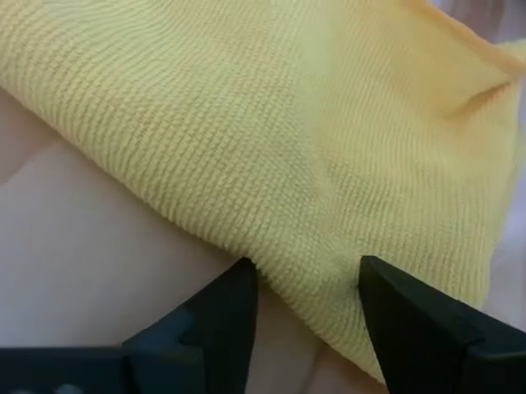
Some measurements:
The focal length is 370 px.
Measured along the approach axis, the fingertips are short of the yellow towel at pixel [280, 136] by 0.6 cm.
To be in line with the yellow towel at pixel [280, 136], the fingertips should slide 0.8 cm left.
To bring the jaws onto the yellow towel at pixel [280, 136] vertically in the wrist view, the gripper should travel 3.9 cm up.
